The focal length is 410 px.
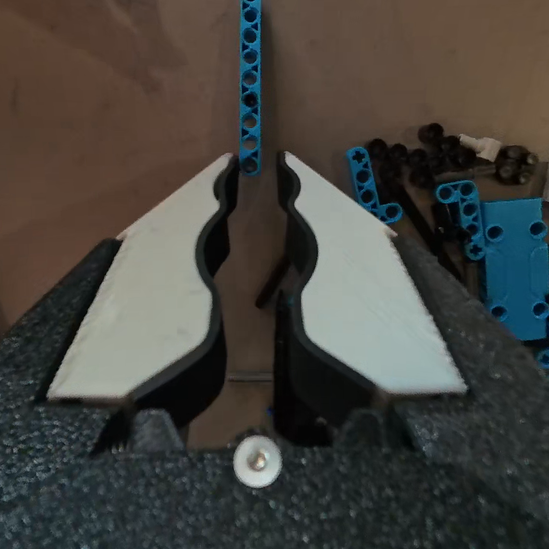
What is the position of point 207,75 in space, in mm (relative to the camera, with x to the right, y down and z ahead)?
(-27, -80, 152)

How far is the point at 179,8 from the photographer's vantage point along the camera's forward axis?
14.4 cm

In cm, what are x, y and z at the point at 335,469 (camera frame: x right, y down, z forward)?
(0.7, 2.3, 5.6)

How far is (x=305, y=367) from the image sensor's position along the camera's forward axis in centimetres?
7.6

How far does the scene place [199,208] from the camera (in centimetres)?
10.2

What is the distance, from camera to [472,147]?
15.4 centimetres

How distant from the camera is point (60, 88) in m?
0.15

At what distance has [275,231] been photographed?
0.17 m

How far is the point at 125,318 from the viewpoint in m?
0.08

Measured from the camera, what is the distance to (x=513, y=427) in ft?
0.21

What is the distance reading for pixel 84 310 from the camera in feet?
0.26

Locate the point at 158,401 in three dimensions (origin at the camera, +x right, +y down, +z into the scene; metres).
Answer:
(-0.019, 0.019, 0.069)

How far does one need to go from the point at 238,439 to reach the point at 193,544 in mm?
149
